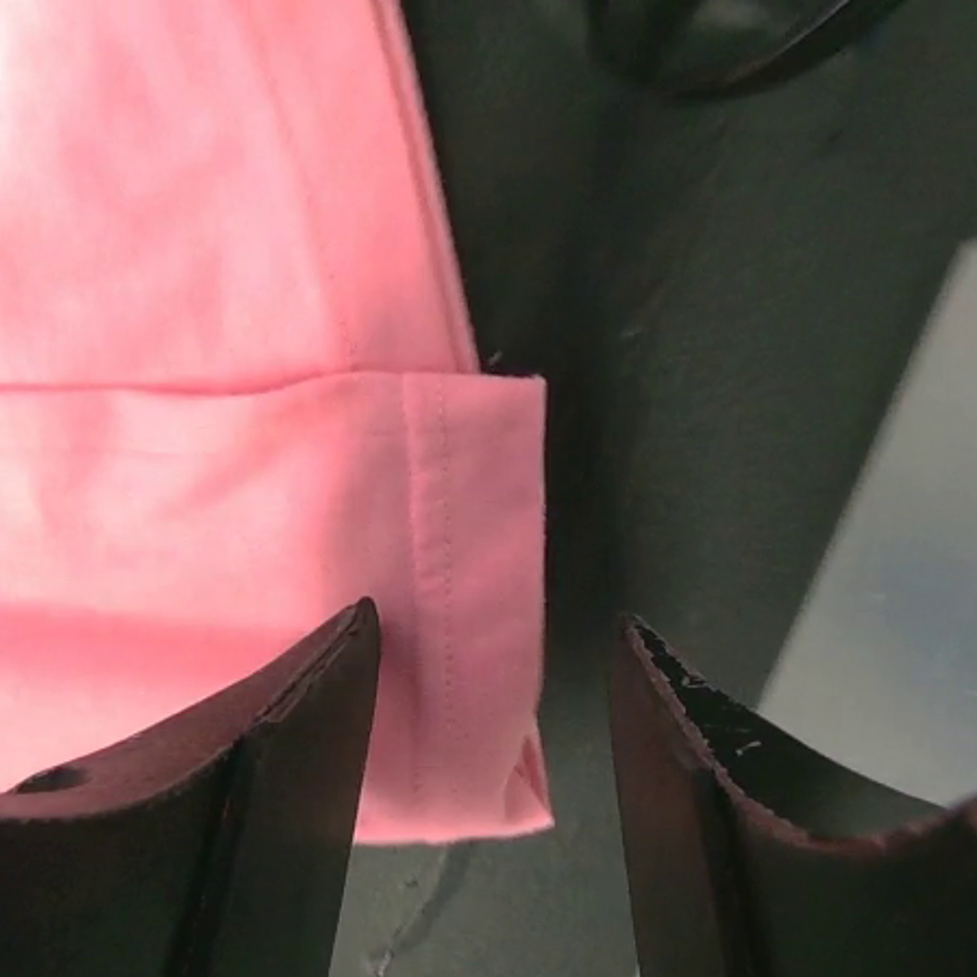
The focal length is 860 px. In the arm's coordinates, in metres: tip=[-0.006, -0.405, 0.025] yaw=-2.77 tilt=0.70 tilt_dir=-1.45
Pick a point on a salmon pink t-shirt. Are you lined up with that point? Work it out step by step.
Salmon pink t-shirt: pixel (118, 262)
Spot straight below the gripper: (491, 628)
Offset right in the picture ~ -0.059 m
Offset up in the picture ~ 0.061 m
Picture right, in the arm's axes = (cos(yaw), sin(yaw)) = (cos(-2.77), sin(-2.77)) = (-0.932, -0.363)
Picture up, in the arm's axes = (-sin(yaw), cos(yaw)) = (0.363, -0.932)
Move = offset right * picture right + offset up * picture up = -0.059 * (-0.932, -0.363) + 0.061 * (0.363, -0.932) = (0.077, -0.035) m
Target = tip + move = (-0.006, -0.405) + (0.077, -0.035) = (0.071, -0.440) m
Distance to move = sqrt(0.077**2 + (-0.035)**2) = 0.085 m
Lined up (within 0.02 m)? 0.085 >= 0.02, so no
